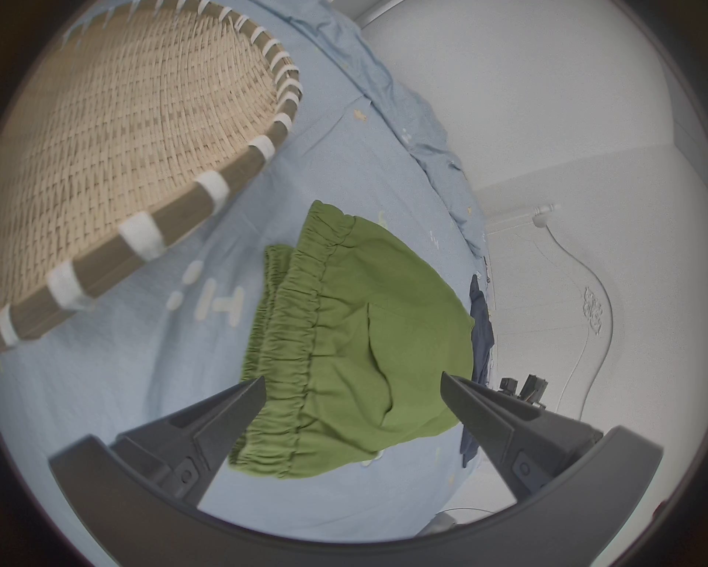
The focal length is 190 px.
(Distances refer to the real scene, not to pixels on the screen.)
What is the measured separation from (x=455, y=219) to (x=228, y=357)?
72.0 centimetres

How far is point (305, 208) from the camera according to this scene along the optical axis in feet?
0.559

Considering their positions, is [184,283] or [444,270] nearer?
[184,283]

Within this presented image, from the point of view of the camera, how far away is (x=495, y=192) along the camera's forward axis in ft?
4.145

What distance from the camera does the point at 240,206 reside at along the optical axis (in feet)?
0.411

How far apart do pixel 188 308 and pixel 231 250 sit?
4.9 centimetres

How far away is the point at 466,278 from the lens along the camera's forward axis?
1.918 ft

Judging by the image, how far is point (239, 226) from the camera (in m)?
0.123

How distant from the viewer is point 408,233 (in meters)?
0.321

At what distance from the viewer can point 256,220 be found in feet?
0.439

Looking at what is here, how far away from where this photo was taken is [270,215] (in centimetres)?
14.3

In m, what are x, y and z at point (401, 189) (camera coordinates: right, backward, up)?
(0.091, -0.335, 0.180)

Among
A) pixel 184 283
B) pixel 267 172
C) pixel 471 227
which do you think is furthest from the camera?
pixel 471 227

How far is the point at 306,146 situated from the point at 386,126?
1.014 feet

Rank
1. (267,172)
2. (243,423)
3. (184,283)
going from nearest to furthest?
1. (243,423)
2. (184,283)
3. (267,172)

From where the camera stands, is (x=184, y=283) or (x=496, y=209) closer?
(x=184, y=283)

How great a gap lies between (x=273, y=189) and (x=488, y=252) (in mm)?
1302

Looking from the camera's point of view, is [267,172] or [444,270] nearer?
[267,172]

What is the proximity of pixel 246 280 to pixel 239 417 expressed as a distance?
0.292 ft

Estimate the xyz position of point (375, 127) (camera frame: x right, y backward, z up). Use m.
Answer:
(0.044, -0.318, 0.315)

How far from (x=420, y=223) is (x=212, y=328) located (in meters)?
0.385

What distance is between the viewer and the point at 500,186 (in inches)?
49.21

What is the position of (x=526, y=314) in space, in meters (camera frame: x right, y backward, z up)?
(0.865, -0.743, -0.155)
